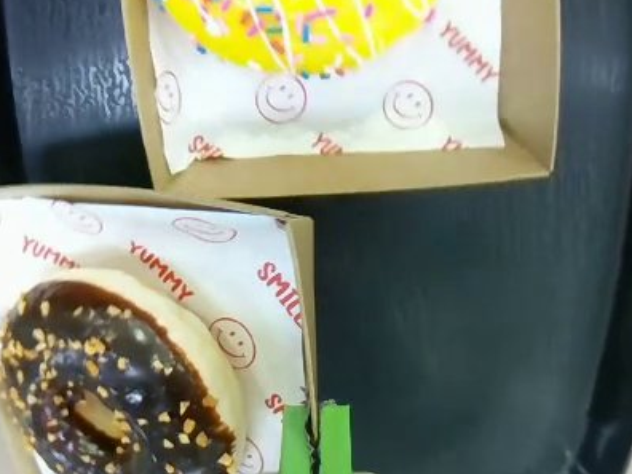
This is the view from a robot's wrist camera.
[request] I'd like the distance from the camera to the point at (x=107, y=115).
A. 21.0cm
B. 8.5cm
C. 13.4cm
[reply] A. 21.0cm
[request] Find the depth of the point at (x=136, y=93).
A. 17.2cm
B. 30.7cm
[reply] A. 17.2cm
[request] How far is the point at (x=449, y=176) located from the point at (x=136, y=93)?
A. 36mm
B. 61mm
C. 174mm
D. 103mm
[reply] D. 103mm
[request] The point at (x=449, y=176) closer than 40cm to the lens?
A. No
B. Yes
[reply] B. Yes
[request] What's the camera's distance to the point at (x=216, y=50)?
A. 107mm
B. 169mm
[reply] B. 169mm
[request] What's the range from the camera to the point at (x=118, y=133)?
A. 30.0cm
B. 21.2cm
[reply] B. 21.2cm
